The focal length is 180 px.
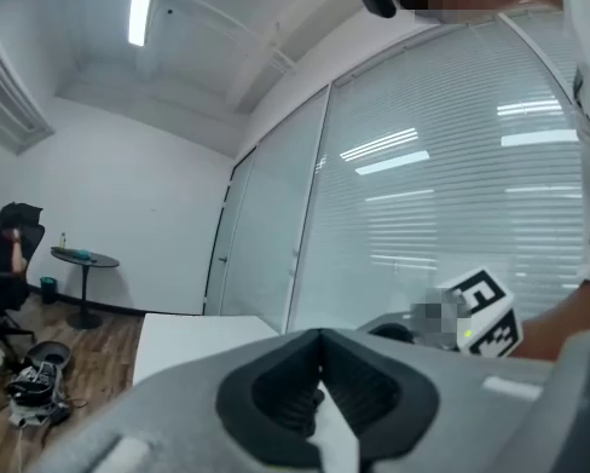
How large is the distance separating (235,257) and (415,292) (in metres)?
1.470

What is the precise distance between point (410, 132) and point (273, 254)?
0.922m

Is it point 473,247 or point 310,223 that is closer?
point 473,247

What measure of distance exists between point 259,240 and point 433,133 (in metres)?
1.155

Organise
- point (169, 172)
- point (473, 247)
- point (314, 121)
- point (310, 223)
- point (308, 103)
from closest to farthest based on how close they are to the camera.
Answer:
point (473, 247) → point (310, 223) → point (314, 121) → point (308, 103) → point (169, 172)

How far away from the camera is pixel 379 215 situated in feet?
2.008

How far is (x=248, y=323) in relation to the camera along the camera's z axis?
0.891m

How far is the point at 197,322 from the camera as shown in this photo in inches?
29.86

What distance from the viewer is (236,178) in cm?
233.6

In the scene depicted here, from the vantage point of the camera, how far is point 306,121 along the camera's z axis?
3.899ft

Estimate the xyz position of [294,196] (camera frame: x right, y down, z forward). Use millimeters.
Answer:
(-5, -233, 1053)

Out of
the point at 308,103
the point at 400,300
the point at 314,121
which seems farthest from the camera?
the point at 308,103

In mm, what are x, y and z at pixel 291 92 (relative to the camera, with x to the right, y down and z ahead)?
(-52, -1425, 1548)

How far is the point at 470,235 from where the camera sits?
364 millimetres

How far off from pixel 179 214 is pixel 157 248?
0.516m

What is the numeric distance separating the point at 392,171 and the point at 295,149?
0.777 meters

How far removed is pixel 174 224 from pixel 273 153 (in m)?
1.638

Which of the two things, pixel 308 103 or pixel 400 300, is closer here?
pixel 400 300

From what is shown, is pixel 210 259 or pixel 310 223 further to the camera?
pixel 210 259

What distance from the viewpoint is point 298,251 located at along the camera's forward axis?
2.931ft

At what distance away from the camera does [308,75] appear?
1361 millimetres

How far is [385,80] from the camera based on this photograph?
713mm

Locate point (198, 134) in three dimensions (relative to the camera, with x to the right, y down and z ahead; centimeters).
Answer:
(-142.3, -148.6, 235.3)
